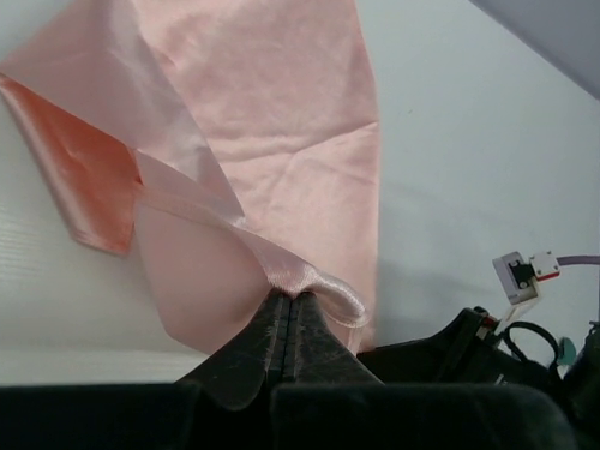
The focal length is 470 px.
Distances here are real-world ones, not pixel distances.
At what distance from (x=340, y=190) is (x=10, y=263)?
277 millimetres

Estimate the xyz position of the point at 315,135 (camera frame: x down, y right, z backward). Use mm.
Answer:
(-84, 14, -444)

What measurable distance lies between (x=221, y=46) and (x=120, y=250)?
7.23 inches

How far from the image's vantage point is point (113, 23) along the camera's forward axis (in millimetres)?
326

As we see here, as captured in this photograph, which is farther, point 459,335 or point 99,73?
point 459,335

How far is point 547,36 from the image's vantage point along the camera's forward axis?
2.227ft

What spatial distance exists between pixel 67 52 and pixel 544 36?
0.64 metres

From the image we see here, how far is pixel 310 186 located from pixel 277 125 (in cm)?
6.1

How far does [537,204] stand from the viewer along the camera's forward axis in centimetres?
66.3

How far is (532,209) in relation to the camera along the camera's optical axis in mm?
654

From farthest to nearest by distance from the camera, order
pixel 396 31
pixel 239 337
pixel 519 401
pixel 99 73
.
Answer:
pixel 396 31 → pixel 99 73 → pixel 239 337 → pixel 519 401

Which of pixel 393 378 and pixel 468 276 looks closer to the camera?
pixel 393 378

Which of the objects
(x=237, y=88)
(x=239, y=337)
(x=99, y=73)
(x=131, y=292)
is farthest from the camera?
(x=237, y=88)

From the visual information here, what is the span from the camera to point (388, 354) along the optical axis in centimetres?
40.6

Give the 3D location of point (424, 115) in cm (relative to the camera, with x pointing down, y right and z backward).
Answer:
(-12.7, 14.5, -55.0)

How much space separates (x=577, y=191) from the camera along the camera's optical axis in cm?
73.0

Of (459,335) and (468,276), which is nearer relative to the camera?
(459,335)

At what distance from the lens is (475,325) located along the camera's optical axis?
362 millimetres

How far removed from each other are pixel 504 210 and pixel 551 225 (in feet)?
0.38

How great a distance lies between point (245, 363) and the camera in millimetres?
85

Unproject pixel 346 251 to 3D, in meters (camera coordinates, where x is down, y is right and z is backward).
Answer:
(0.026, 0.045, -0.451)

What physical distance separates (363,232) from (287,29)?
0.20 metres

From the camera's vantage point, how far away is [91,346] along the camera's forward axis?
1.091 ft
